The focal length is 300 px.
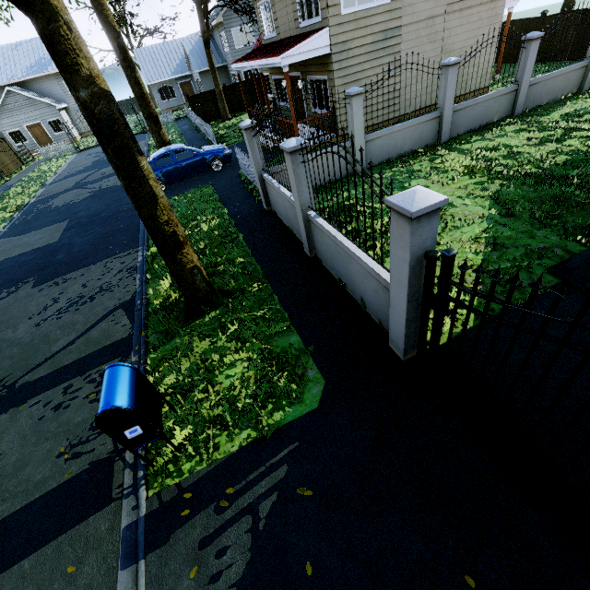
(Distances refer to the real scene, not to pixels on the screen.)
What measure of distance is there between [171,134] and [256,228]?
2194 centimetres

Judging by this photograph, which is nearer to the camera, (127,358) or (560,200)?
(127,358)

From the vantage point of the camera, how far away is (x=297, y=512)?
3.29m

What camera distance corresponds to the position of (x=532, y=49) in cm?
977

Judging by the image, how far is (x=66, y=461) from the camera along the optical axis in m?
4.42

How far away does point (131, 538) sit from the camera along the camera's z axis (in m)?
3.53

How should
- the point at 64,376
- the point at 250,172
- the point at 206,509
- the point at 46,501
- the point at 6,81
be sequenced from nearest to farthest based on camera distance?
the point at 206,509 → the point at 46,501 → the point at 64,376 → the point at 250,172 → the point at 6,81

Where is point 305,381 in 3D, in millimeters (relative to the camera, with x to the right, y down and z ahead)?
(162, 1317, 4508)

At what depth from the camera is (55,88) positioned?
107 feet

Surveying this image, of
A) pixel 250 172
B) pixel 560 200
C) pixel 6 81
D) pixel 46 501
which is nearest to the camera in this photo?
pixel 46 501

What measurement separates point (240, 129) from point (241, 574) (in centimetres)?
2195

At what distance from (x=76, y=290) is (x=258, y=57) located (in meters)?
11.6

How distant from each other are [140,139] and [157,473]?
30837 millimetres

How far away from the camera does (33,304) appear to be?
26.7 ft

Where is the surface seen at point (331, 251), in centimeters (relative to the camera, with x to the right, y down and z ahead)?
(72, -86, 581)

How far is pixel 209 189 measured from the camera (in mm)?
12172

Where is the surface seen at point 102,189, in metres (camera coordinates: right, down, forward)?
(-10.49, -5.76, 16.09)

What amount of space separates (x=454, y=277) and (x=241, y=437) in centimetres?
449

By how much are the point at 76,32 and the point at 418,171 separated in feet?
27.6

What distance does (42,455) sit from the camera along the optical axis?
4.57m

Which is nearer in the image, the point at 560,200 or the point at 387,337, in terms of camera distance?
the point at 387,337

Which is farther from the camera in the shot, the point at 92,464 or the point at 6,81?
the point at 6,81

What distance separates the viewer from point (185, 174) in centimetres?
1333
